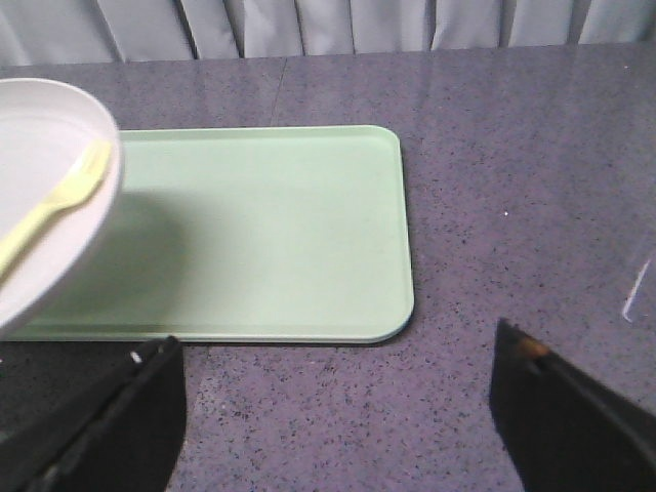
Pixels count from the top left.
From this vantage point, how far off is point 163,439? No need to be exact.
I'd say 10 centimeters.
Need depth of point 90,368 from the camera. No need to be exact.
Around 35 centimeters.
Okay, point 459,466 versus point 59,55: which one's closer to the camera?
It looks like point 459,466 is nearer.
Estimate the distance from the camera to point 273,296. No need to be exact.
Roughly 38 centimeters.
